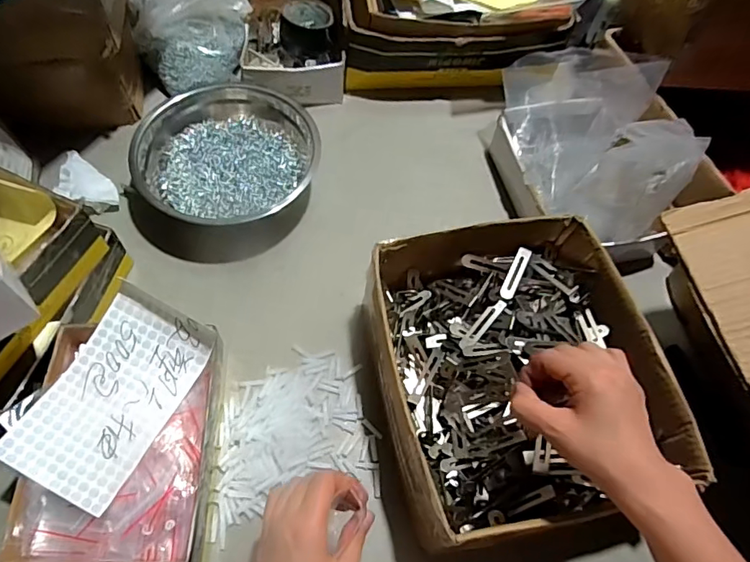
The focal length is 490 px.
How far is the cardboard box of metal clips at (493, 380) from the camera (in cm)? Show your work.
Opposite edges: (488, 222), (565, 529)
Actual span ≈ 34.4 cm
Span in pixels = √((565 − 488)² + (529 − 222)²) = 317 px
Depth = focal length × actual span / span in pixels = 490 × 34.4 / 317 = 53.2 cm
